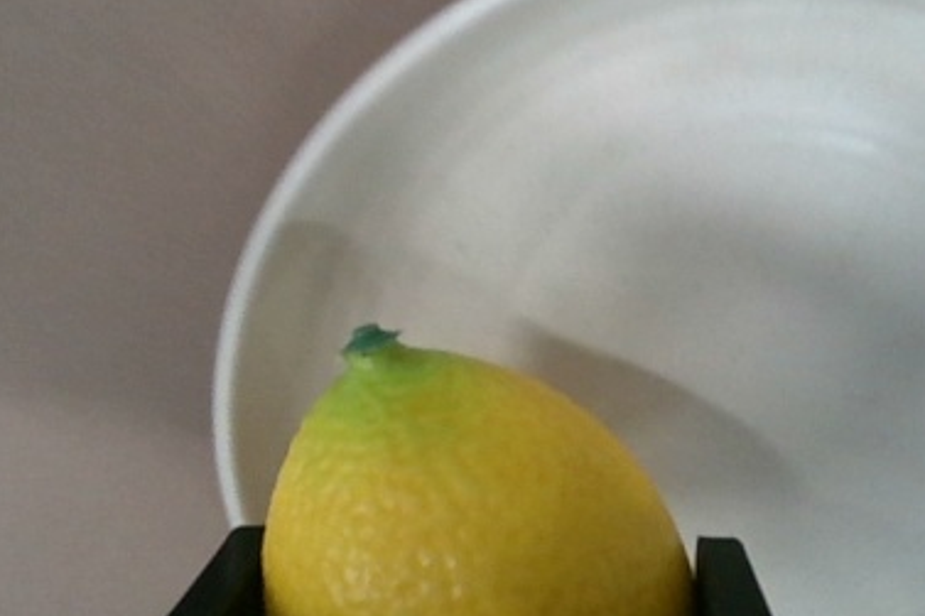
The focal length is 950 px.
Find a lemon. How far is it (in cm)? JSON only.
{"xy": [477, 575], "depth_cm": 11.7}
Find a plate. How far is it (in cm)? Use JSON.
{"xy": [913, 231], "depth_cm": 16.4}
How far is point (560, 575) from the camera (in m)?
0.120
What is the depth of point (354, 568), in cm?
11.9
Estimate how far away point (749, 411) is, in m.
0.178
